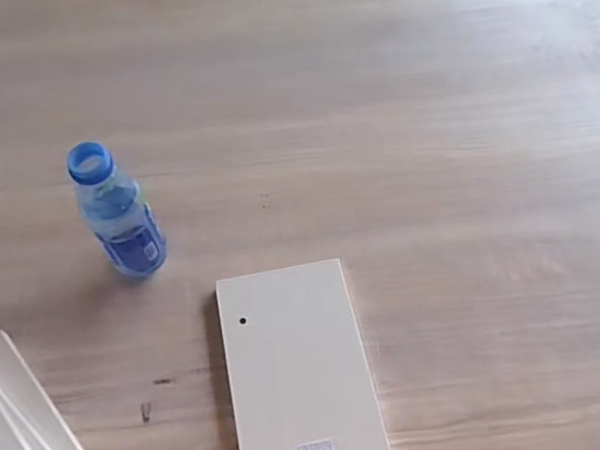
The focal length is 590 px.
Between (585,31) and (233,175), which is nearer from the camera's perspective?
(233,175)

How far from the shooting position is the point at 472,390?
25.08 inches

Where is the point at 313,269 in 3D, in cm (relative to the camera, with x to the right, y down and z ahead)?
(1.6, 5.2, 69.2)

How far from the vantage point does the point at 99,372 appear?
64.7 centimetres

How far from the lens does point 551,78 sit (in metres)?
0.857

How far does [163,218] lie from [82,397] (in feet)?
0.743

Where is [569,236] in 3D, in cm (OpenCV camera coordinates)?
(32.9, 1.4, 72.5)

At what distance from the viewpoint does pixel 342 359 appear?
0.641 metres

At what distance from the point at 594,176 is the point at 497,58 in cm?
22.9

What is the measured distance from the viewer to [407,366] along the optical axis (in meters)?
0.655

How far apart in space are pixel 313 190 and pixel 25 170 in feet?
1.243

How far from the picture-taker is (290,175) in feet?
2.588

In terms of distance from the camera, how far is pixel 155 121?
809mm

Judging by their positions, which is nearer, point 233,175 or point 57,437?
point 57,437

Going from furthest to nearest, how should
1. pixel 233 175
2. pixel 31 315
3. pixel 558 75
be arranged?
pixel 558 75 → pixel 233 175 → pixel 31 315

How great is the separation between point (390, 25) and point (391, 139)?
0.210 m

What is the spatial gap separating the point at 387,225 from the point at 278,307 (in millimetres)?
186

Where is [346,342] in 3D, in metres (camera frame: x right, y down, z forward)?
(0.051, 0.129, 0.650)

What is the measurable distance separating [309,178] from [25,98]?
42.2cm

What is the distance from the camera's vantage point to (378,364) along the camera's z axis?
0.657 meters

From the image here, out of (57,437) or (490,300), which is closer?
(57,437)

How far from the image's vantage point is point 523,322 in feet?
2.208

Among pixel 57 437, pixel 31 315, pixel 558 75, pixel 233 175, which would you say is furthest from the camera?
pixel 558 75
